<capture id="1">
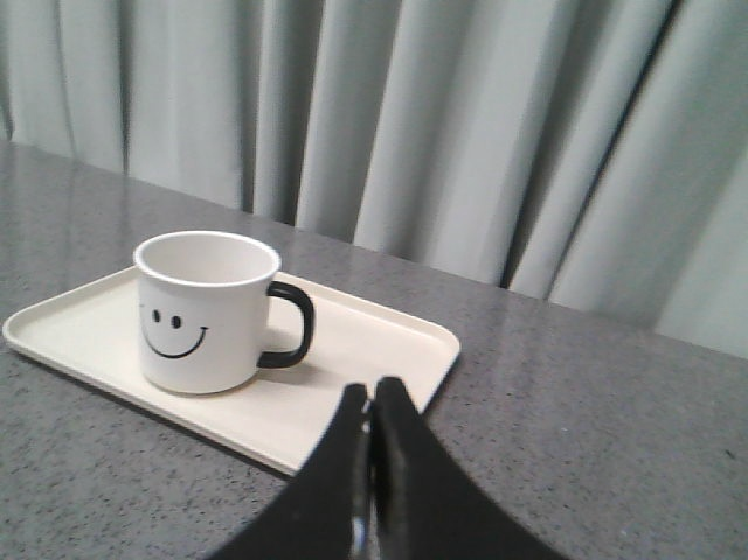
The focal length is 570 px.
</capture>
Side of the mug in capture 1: left.
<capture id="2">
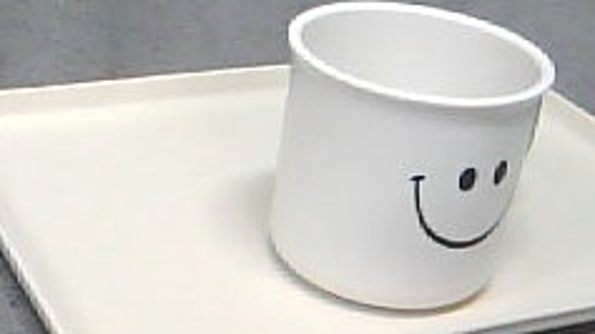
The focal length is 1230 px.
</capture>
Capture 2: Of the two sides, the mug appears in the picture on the right.
